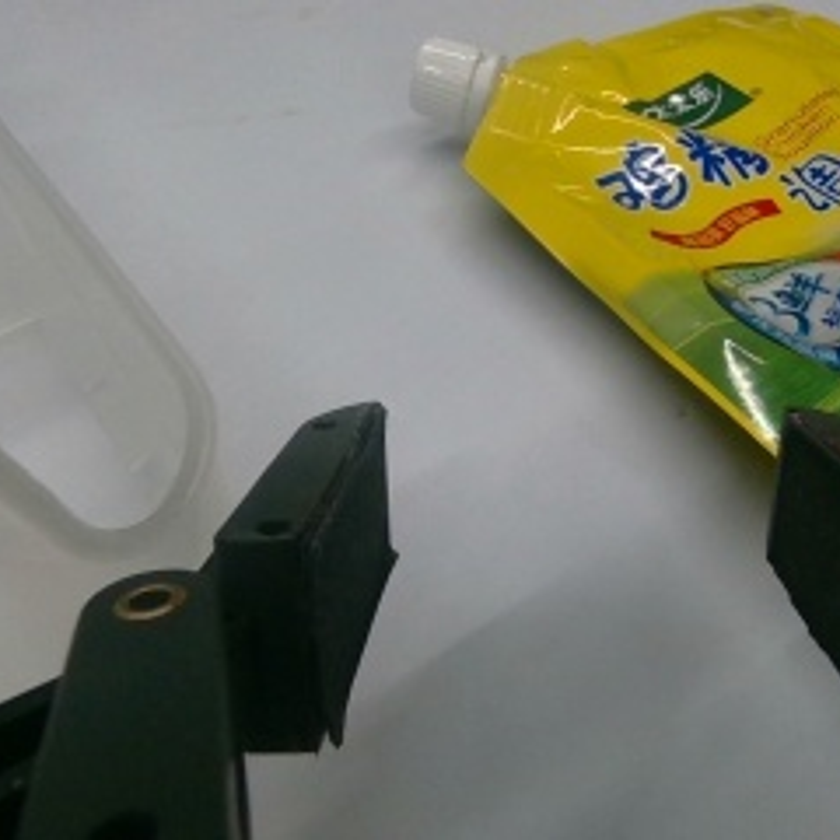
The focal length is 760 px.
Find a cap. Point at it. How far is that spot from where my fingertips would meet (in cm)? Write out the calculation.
Where the fingertips would meet: at (576, 463), depth ≈ 11.2 cm
Cap: at (453, 85), depth ≈ 19.2 cm
Forward = object depth − fingertip depth = 19.2 − 11.2 = 8.0 cm
Right of the fingertips ≈ -2.4 cm
Down from the fingertips ≈ -9.1 cm
Straight-line distance = √(forward² + right² + down²) = √(8.0² + (-2.4)² + (-9.1)²) = 12.4 cm
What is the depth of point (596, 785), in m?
0.104
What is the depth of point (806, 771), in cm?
10.4
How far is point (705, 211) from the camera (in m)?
0.175
